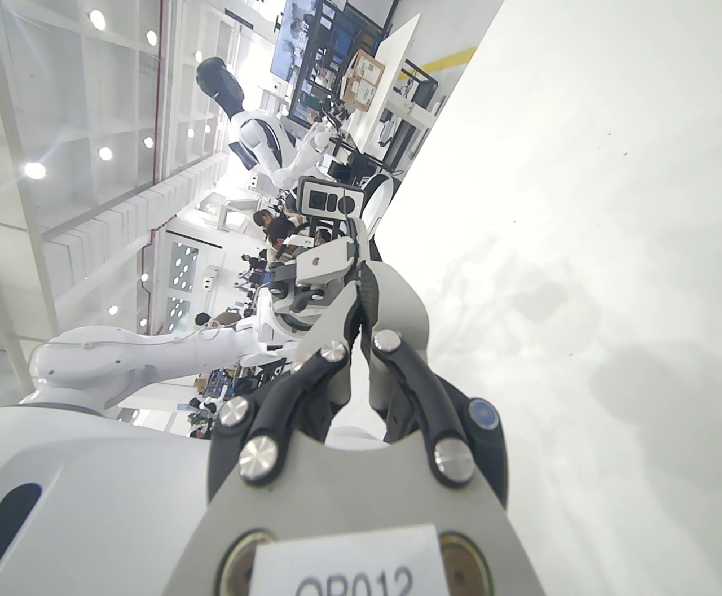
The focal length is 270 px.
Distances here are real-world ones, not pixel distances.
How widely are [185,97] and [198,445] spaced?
6.371 metres

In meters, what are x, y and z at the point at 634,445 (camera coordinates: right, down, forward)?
(0.158, 0.094, 0.147)

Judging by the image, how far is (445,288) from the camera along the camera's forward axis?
335 mm

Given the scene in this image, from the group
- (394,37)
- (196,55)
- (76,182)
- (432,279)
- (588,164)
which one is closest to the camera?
(588,164)

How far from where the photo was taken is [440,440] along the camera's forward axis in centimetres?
6.3

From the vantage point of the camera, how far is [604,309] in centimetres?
17.9

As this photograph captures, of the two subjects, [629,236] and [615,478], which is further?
[629,236]

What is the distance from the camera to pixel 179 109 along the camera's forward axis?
181.80 inches

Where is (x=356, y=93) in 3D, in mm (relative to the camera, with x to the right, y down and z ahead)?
(-44, -1047, 1384)

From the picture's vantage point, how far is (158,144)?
4.416 meters

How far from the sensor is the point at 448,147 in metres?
0.427

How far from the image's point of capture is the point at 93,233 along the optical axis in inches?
139.10

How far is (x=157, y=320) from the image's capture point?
5.132 meters

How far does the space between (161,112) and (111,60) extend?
0.871m

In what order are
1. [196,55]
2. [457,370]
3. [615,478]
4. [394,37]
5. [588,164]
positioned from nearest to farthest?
[615,478] → [588,164] → [457,370] → [394,37] → [196,55]

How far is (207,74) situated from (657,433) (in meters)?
1.926

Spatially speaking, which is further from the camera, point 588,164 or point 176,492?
point 176,492

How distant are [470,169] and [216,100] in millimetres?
1648

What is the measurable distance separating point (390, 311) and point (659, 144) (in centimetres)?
23.9

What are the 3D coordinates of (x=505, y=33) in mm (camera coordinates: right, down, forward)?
(206, -368, 370)

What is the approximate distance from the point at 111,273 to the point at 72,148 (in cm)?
183.9

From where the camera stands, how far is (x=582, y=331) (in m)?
0.188

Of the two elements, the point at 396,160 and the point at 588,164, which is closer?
the point at 588,164
